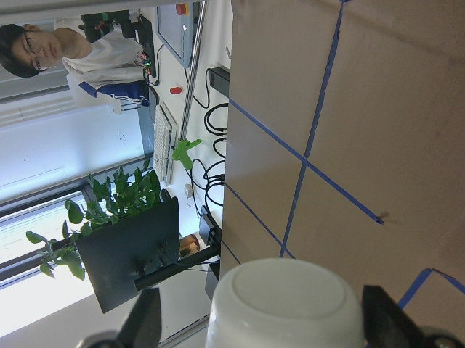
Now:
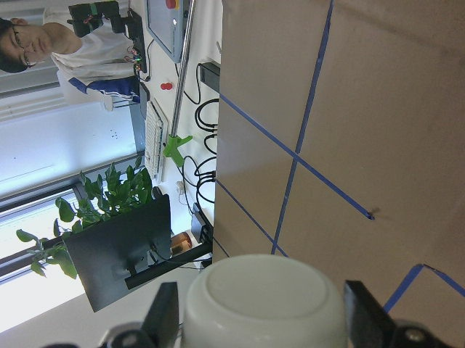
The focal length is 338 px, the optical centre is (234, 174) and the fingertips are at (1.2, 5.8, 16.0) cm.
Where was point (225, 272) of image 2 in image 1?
[249, 274]
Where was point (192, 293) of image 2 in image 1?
[220, 293]
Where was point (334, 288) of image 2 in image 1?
[351, 290]
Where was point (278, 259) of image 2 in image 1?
[298, 263]
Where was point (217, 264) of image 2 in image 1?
[240, 268]
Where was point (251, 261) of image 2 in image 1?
[273, 264]
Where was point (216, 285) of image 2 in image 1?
[241, 286]
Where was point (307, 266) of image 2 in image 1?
[325, 269]
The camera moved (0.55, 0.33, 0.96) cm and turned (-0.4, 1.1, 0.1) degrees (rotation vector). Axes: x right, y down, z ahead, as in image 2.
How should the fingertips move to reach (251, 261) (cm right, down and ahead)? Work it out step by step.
In image 1: (273, 264)
Lens distortion: small, but the shift is too small to rely on once the turn is undone
Estimated depth ≈ 16.3 cm
Right of the camera = (x - centre x) · depth / focal length = (251 - 234) · 16.3 / 338 = 0.8 cm
Down from the camera = (y - centre y) · depth / focal length = (261 - 174) · 16.3 / 338 = 4.2 cm
Offset = (right, down, depth) - fingertips = (0.8, 4.2, 16.3) - (1.2, 5.8, 16.0) = (-0.4, -1.6, 0.3) cm
Would closing now pinch that exact spot? maybe
